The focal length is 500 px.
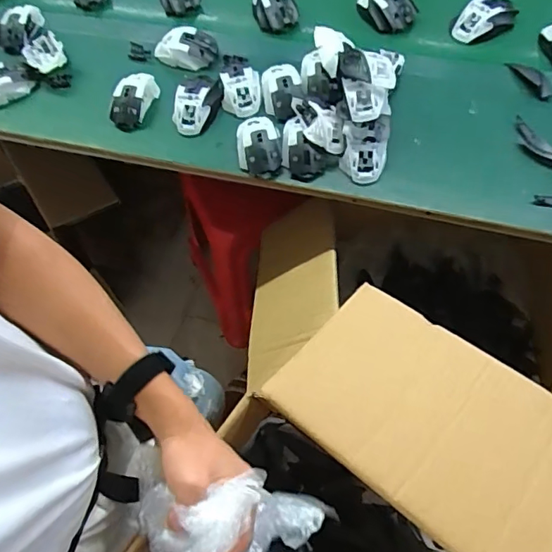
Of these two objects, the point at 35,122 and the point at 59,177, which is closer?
the point at 35,122

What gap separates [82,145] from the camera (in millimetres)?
845

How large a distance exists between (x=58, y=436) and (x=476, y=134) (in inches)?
28.50

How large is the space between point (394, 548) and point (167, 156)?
0.633 m

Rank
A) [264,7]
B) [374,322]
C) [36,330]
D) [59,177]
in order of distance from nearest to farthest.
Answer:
[36,330] → [374,322] → [264,7] → [59,177]

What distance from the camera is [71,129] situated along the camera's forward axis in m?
0.859

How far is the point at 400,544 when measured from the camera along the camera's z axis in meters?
0.529

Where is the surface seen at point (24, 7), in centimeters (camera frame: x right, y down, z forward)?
(-48.2, -51.5, 95.5)

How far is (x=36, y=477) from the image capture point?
34.3 centimetres

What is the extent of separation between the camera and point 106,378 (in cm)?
42.7

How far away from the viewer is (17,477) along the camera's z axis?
0.327m

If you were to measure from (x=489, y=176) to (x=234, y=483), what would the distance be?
0.588 meters

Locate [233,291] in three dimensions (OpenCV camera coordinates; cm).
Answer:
(-10.5, 3.7, 123.2)

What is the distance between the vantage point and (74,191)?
119.0 centimetres

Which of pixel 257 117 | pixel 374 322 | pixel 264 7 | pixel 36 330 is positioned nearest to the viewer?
pixel 36 330

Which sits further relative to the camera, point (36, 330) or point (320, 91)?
point (320, 91)

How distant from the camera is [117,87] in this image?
84.7 cm

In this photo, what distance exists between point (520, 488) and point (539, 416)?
72mm

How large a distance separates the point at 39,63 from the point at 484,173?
31.07 inches

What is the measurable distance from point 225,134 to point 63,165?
54.5cm

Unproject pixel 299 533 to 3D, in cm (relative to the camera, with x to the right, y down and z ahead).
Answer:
(1.9, 20.6, 39.8)

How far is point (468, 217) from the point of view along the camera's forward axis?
0.742 meters

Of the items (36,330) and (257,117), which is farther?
(257,117)
